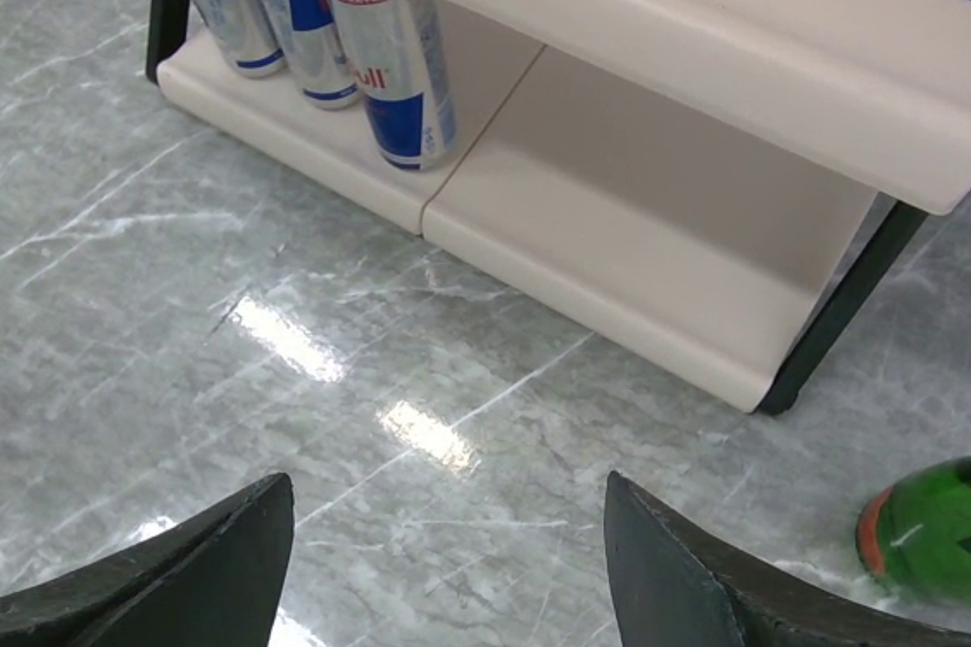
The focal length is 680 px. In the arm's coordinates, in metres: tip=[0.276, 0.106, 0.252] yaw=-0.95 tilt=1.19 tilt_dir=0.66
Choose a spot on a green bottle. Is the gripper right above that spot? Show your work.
Green bottle: pixel (932, 533)
Going straight down, the gripper lands at: (507, 573)
Gap right in the image ≈ 0.192 m
Gap up in the image ≈ 0.009 m
Image right, in the arm's axes = (cos(yaw), sin(yaw)) = (cos(-0.95), sin(-0.95)) = (0.582, -0.813)
Image up, in the arm's axes = (-sin(yaw), cos(yaw)) = (0.813, 0.582)
Move = gap right · image right + gap up · image up = 0.192 · (0.582, -0.813) + 0.009 · (0.813, 0.582) = (0.119, -0.151) m
Goal = tip + move = (0.276, 0.106) + (0.119, -0.151) = (0.395, -0.045) m
Distance to move = √(0.119² + (-0.151)²) = 0.192 m
Lined up (within 0.02 m)? 0.192 ≥ 0.02, so no
